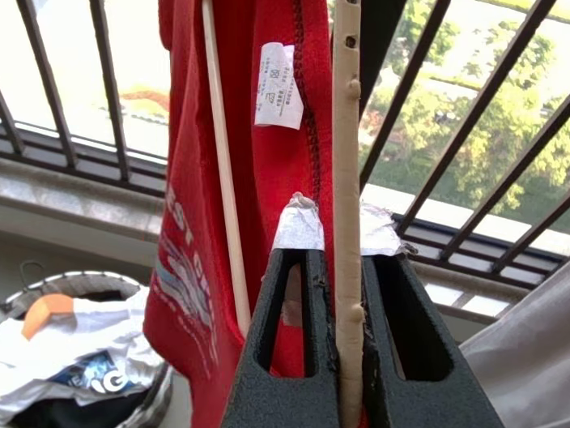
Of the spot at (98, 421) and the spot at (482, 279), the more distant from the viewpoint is the spot at (482, 279).
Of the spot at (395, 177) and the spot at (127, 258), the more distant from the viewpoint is the spot at (127, 258).
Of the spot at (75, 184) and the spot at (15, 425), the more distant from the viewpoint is the spot at (75, 184).
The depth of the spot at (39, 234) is 1.39 m.
